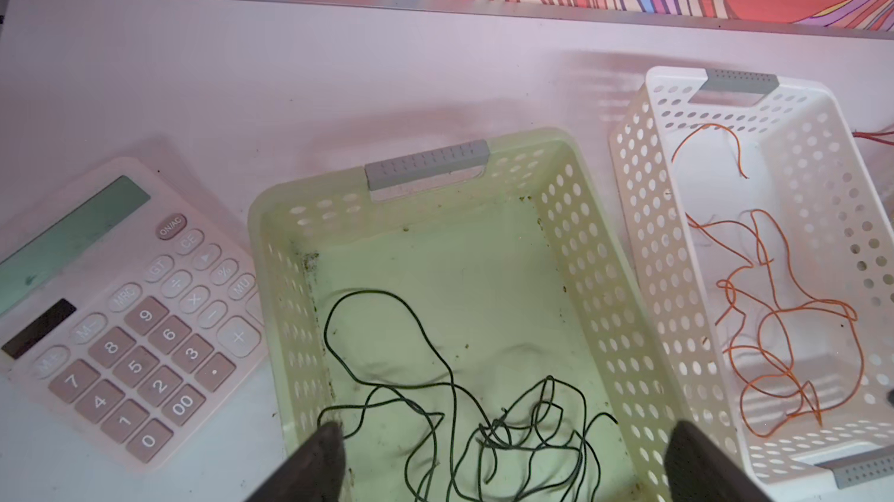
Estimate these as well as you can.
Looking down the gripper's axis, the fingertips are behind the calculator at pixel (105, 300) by 0.132 m.
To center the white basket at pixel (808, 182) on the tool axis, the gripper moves 0.306 m to the right and 0.057 m down.
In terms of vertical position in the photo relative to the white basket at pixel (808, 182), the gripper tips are further down.
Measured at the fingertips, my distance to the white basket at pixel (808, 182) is 0.435 m.
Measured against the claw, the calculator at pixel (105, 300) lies left.
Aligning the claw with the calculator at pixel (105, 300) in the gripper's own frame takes 0.235 m to the left and 0.057 m down.
